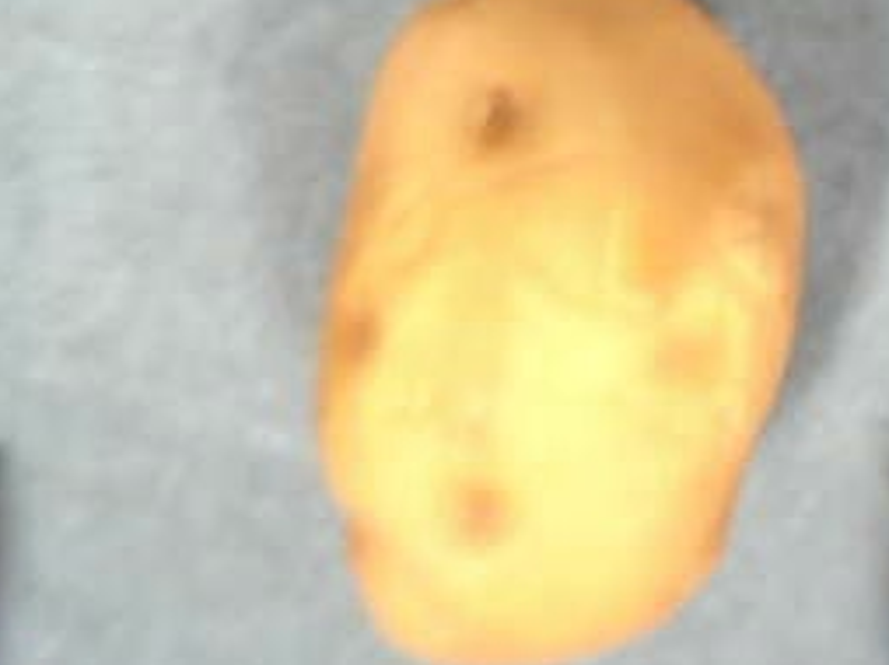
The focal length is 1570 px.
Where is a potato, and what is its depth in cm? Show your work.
Pixel: (565, 285)
Endpoints: (332, 272), (781, 368)
Apparent span = sqrt((781 - 332)**2 + (368 - 272)**2) = 459 px
True span ~ 5.8 cm
Distance = focal length * true span / apparent span = 1570 * 5.8 / 459 = 19.8 cm
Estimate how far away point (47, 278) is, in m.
0.256
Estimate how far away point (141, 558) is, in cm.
26.7
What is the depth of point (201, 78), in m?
0.243
